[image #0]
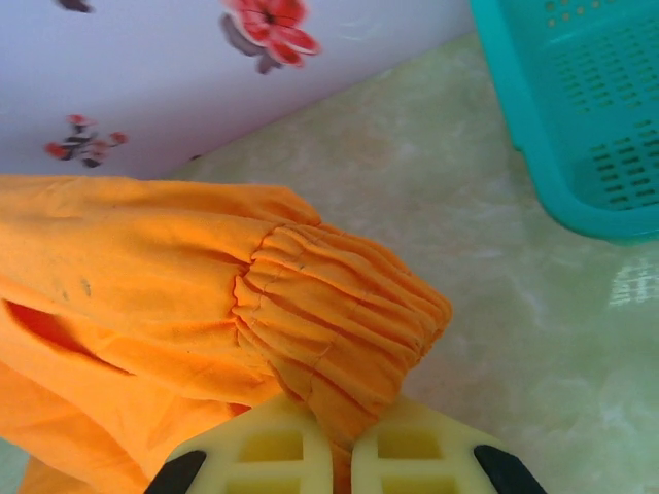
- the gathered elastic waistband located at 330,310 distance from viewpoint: 7.9 cm
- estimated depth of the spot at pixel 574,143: 30.0 cm
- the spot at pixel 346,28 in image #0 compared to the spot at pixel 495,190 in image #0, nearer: the spot at pixel 495,190 in image #0
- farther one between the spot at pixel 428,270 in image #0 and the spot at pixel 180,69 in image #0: the spot at pixel 180,69 in image #0
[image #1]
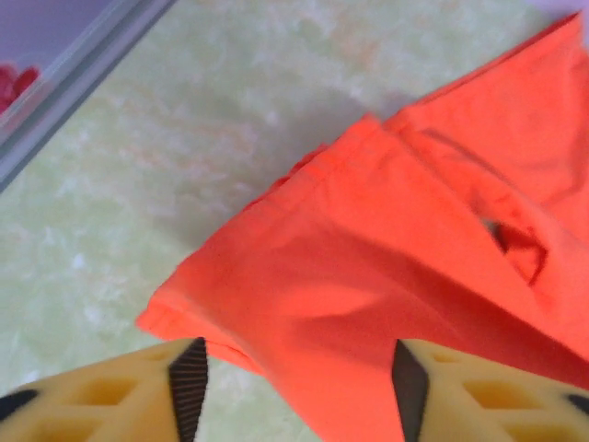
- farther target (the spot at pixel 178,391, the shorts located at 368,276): the shorts located at 368,276
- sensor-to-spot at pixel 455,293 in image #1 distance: 29.3 cm
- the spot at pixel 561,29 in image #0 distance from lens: 33.0 cm
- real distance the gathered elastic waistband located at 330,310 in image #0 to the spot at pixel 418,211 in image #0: 28.1 cm
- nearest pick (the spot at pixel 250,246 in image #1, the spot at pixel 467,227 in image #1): the spot at pixel 250,246 in image #1
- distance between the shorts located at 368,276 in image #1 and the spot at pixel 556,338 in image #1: 17.1 cm
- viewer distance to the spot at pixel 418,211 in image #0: 34.6 cm
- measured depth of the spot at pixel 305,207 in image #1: 28.5 cm
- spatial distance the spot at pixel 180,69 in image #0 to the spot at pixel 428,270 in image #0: 33.2 cm
